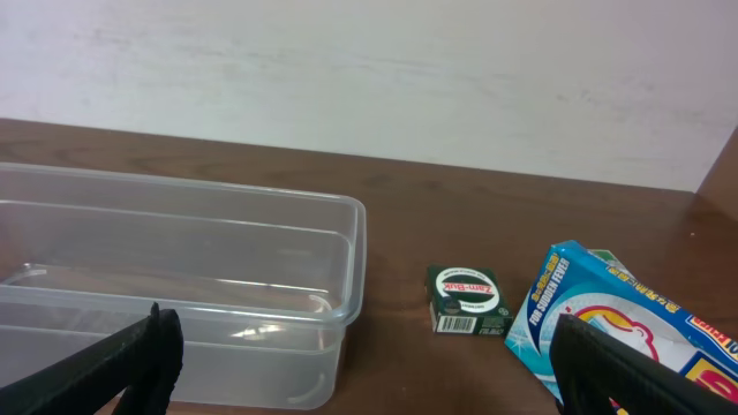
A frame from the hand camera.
[request] Which way along the image's horizontal axis does the small green box near x=468, y=299 need to go to meet the blue box near x=610, y=317? Select left or right.
(A) left
(B) right
[reply] (B)
[request] If the gripper moves 300mm straight forward, do its fingertips overshoot the position level with the small green box near x=468, y=299?
(A) No
(B) Yes
[reply] (B)
